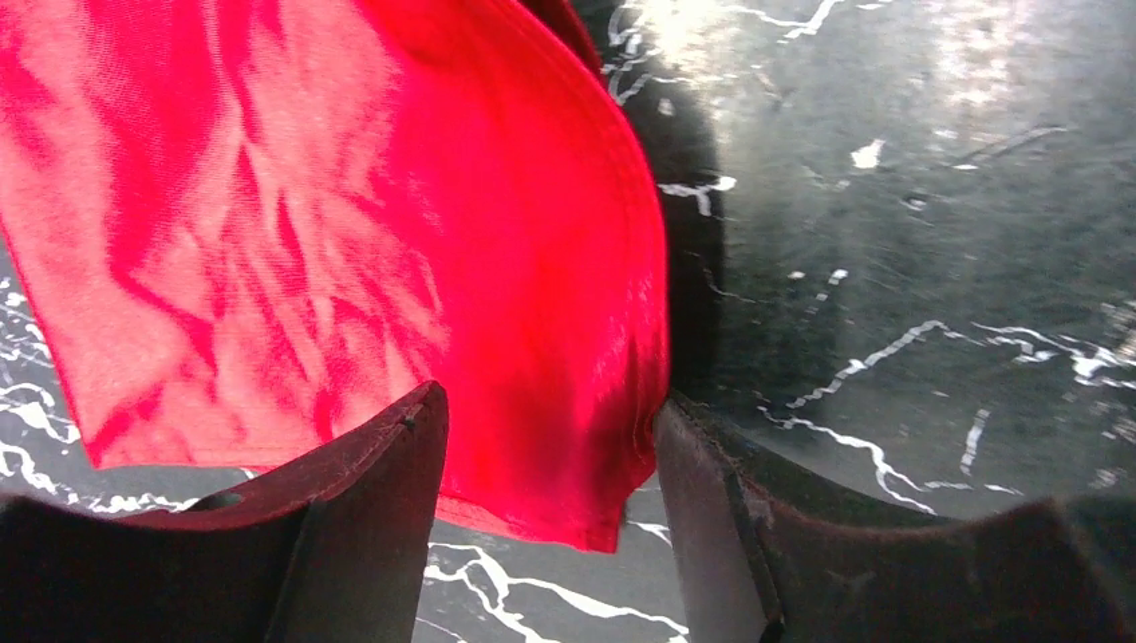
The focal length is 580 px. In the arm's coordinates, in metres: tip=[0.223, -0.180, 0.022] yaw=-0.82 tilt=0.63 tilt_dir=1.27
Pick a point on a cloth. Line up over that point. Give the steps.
Cloth: pixel (328, 206)
Where the gripper would land: (560, 380)
Offset right in the picture ≈ -0.072 m
Offset up in the picture ≈ 0.044 m
Picture right, in the arm's axes = (cos(yaw), sin(yaw)) = (cos(-0.82), sin(-0.82)) = (0.682, -0.731)
Picture up, in the arm's axes = (-sin(yaw), cos(yaw)) = (0.731, 0.682)
Move = offset right × picture right + offset up × picture up = -0.072 × (0.682, -0.731) + 0.044 × (0.731, 0.682) = (-0.017, 0.083) m
Target = tip + move = (0.223, -0.180) + (-0.017, 0.083) = (0.206, -0.097) m
Length of the move = √((-0.017)² + 0.083²) = 0.085 m
Already lined up (within 0.02 m)? 0.085 ≥ 0.02, so no
